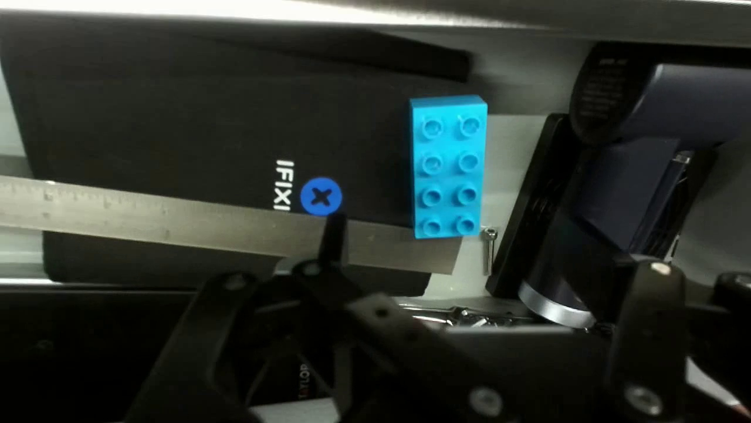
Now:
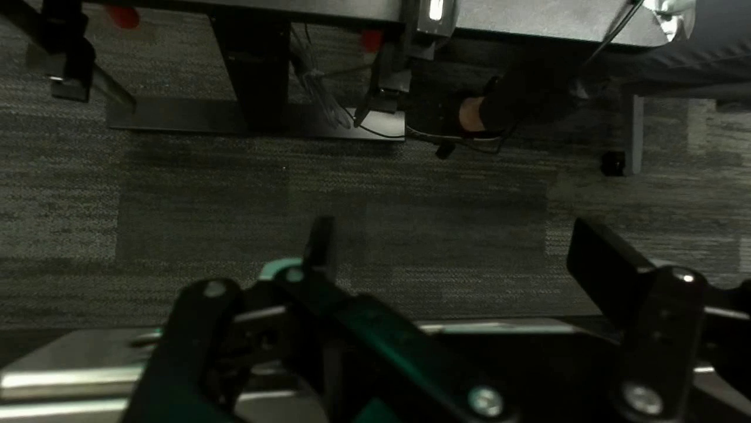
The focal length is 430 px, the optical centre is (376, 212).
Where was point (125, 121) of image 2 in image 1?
out of view
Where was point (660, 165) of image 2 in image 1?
out of view
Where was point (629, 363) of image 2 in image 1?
on the gripper
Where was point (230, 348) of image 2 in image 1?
on the gripper
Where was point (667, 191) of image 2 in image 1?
out of view
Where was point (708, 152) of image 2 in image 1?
out of view
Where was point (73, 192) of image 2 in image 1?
out of view
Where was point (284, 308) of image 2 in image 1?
on the gripper
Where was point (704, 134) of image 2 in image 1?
out of view
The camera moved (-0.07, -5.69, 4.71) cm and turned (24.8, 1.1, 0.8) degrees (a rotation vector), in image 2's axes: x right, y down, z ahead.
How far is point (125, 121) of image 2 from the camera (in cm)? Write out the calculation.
In image 1: out of view, so can't triangulate
Estimated depth ≈ 83.3 cm
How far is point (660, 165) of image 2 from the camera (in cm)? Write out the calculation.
In image 1: out of view, so can't triangulate
Estimated depth ≈ 107.6 cm
